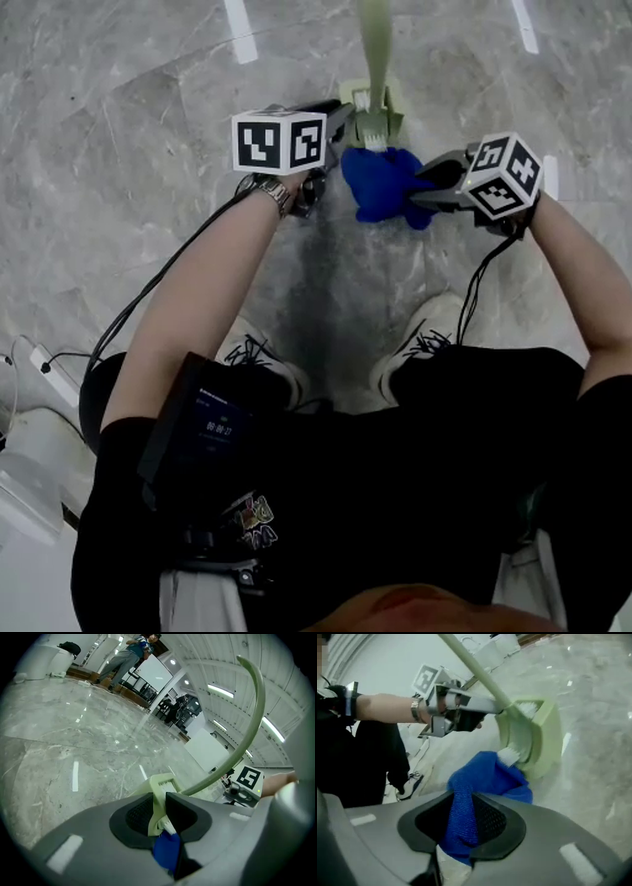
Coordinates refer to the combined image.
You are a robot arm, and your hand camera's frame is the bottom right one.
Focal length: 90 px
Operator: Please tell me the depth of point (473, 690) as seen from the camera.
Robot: About 100.5 cm
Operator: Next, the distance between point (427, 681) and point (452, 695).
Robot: About 5.7 cm
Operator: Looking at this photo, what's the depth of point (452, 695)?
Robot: About 13.6 cm
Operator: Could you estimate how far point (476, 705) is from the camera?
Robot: About 13.8 cm
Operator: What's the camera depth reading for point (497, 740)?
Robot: About 28.9 cm
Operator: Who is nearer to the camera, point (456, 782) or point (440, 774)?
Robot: Point (456, 782)
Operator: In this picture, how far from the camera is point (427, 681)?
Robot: About 11.8 cm
